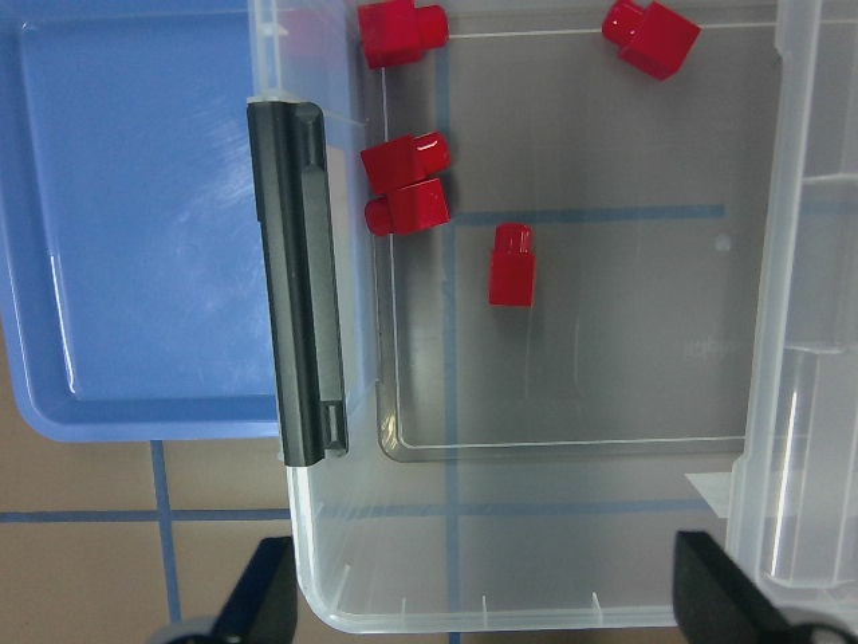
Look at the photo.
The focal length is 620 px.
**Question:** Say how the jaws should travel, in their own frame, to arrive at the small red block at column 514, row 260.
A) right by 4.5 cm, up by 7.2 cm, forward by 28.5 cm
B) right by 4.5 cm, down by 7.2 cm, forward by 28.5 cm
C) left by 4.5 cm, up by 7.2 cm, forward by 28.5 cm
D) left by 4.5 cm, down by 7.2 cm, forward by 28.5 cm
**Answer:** A

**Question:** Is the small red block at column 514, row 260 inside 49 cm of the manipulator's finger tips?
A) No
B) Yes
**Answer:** B

